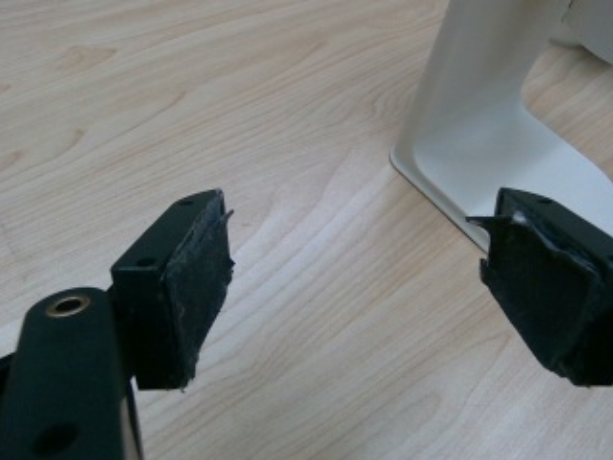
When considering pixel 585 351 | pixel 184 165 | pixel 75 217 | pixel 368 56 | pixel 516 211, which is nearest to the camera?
pixel 585 351

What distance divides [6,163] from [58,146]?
0.026 meters

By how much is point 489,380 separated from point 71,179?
0.754 ft

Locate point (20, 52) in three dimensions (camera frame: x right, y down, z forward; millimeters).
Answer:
(-184, -114, 276)

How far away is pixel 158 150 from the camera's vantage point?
240mm

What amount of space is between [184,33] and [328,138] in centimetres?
14.0

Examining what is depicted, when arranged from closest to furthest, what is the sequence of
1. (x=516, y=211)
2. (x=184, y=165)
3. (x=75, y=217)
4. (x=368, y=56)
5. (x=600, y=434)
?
(x=516, y=211), (x=600, y=434), (x=75, y=217), (x=184, y=165), (x=368, y=56)

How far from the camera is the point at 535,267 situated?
0.287 feet

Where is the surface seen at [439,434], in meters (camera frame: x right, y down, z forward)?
(0.055, 0.084, 0.167)

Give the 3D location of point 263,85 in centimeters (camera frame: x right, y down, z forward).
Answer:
(-2.8, -9.6, 27.8)

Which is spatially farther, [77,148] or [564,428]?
[77,148]

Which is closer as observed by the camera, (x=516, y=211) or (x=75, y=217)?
(x=516, y=211)

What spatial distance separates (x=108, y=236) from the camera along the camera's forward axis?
0.207m

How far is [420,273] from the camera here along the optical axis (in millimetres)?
208

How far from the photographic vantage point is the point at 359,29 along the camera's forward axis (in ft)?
1.061

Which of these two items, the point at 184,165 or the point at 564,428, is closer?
the point at 564,428

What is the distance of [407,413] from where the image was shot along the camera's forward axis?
0.561 feet

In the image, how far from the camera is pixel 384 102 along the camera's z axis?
0.278 m

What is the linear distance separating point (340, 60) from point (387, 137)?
81mm

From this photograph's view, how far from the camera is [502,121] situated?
0.254 metres

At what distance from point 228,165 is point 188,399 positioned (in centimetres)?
12.5

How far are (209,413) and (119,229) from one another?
0.331 feet

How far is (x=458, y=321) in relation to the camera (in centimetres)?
19.5
